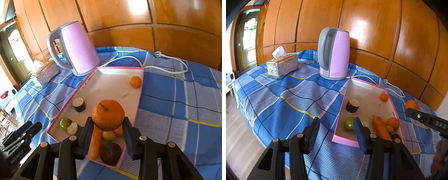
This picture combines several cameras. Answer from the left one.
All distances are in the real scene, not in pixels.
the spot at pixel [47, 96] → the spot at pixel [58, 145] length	39.9 cm
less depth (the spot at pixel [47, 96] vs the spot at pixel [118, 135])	The spot at pixel [118, 135]
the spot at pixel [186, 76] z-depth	27.6 cm
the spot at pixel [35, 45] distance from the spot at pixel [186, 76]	141.5 cm
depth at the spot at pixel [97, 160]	13.9 cm
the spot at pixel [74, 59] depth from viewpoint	37.4 cm
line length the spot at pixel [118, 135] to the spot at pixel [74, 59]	33.7 cm
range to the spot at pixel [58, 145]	6.7 cm
